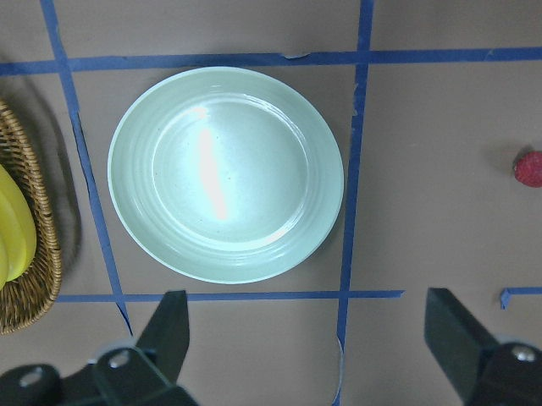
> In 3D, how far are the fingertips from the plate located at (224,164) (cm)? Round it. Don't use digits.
Twenty centimetres.
